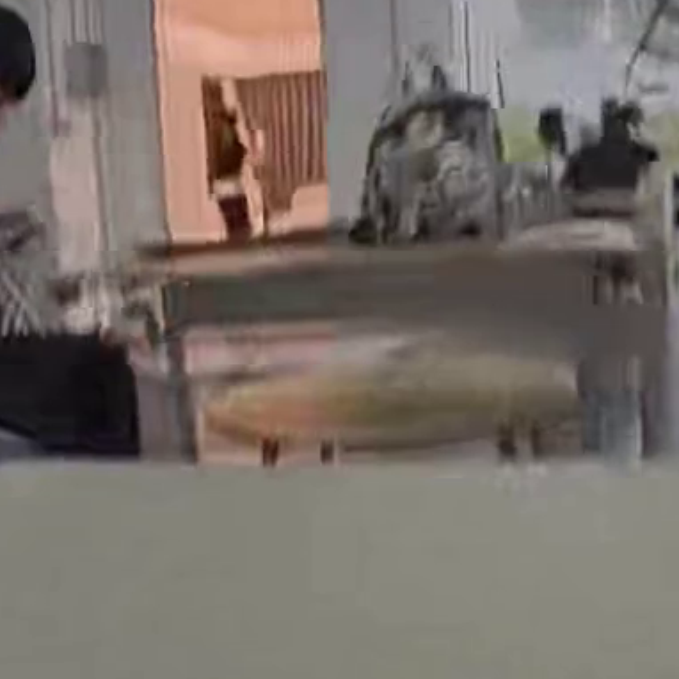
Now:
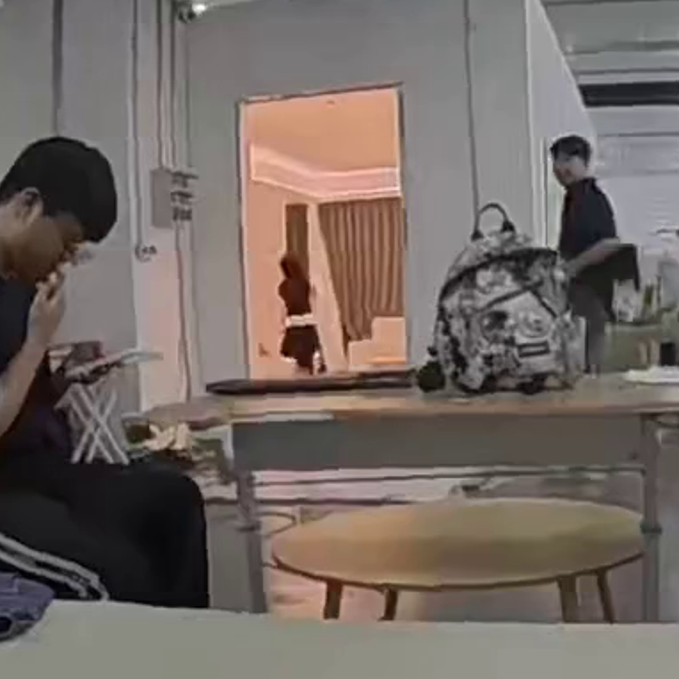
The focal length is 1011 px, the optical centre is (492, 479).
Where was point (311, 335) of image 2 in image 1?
[233, 205]
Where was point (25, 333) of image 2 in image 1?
out of view
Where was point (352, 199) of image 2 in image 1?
[268, 73]
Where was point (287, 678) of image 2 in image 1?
[237, 521]
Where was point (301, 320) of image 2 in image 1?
[221, 191]
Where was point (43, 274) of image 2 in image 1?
out of view
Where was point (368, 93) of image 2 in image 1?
out of view
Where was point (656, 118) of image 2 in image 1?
out of view
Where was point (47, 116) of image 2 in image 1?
out of view
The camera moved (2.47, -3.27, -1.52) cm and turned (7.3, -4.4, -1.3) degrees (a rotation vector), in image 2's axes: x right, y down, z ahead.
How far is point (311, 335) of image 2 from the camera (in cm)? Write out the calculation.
Same point in image 1: (233, 205)
Lens distortion: too large to triangulate
Estimated depth ~ 689.3 cm
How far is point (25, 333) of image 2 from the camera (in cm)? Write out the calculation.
Same point in image 1: out of view, so can't triangulate
Estimated depth ~ 174.3 cm
